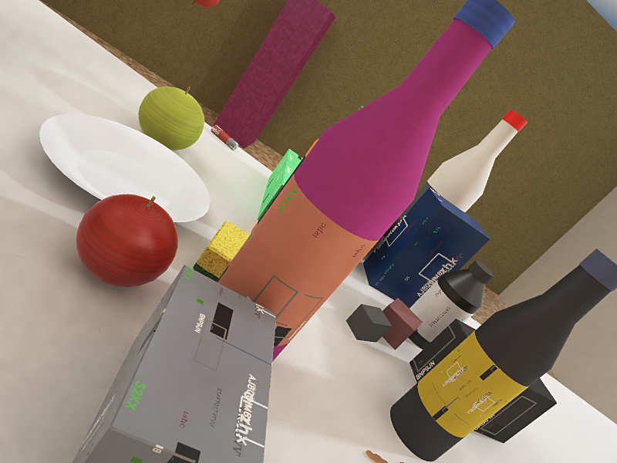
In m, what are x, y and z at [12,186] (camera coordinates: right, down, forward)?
(-0.237, -0.036, 0.347)

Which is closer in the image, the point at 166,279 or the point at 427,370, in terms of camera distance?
the point at 166,279

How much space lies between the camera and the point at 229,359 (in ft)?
0.772

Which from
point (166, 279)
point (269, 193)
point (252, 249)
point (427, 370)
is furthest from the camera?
point (269, 193)

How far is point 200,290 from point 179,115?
1.060 feet

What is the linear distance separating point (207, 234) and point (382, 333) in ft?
0.744

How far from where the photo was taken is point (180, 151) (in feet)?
1.925

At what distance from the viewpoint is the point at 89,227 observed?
29.9cm

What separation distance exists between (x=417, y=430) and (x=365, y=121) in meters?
0.280

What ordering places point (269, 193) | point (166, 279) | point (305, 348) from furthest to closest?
point (269, 193) → point (305, 348) → point (166, 279)

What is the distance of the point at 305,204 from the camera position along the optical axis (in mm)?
278

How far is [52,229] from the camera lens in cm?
33.8

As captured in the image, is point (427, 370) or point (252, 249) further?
point (427, 370)

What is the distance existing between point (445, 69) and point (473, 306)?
362mm

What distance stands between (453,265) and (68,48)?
2.078 ft

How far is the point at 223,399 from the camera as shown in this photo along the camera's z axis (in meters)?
0.212

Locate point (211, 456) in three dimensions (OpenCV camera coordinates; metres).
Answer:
(-0.041, 0.096, 0.185)

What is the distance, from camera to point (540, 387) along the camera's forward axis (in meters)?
0.478

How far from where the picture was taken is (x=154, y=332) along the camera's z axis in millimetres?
218

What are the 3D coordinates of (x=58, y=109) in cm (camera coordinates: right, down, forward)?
(-27.6, -13.4, 48.0)

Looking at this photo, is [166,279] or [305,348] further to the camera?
[305,348]

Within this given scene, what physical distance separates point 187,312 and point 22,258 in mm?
144

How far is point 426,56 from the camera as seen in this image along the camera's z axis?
0.860 ft
